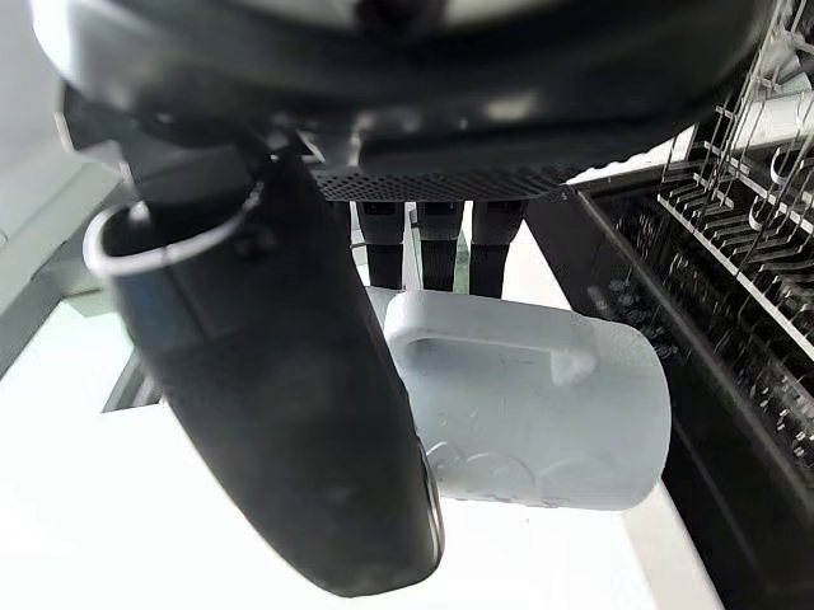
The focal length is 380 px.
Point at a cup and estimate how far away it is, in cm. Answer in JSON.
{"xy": [534, 406], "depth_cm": 10.8}
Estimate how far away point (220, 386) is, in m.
0.05
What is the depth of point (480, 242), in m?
0.13
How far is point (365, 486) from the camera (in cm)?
6.3
